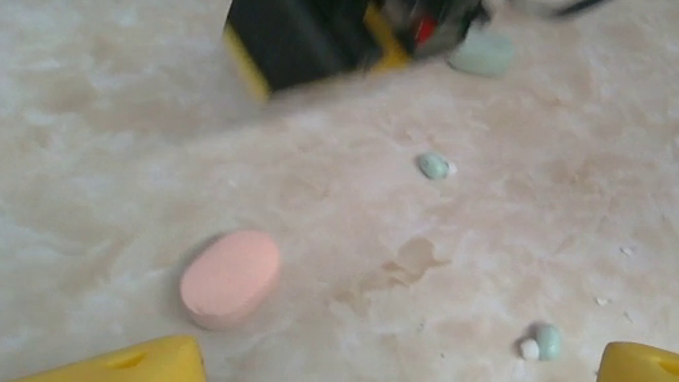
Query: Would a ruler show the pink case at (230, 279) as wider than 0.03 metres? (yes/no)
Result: yes
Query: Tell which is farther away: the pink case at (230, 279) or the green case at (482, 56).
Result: green case
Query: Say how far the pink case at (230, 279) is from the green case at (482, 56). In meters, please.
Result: 0.290
